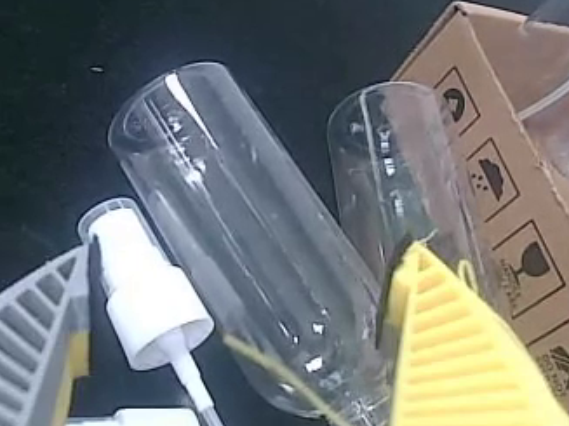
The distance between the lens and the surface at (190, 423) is 18.0 centimetres.
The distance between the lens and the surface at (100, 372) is 19.4 centimetres.
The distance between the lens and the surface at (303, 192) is 20.9 centimetres.
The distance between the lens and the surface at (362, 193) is 25.2 centimetres.
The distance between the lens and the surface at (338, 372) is 19.7 centimetres.
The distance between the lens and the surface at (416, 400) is 9.8 centimetres.
